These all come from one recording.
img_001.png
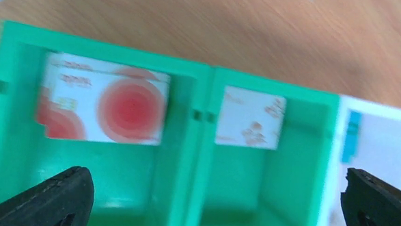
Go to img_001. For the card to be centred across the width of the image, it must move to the right.
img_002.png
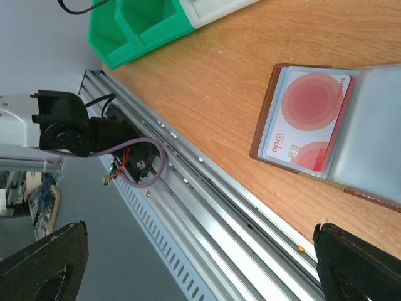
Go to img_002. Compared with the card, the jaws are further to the left in the image.
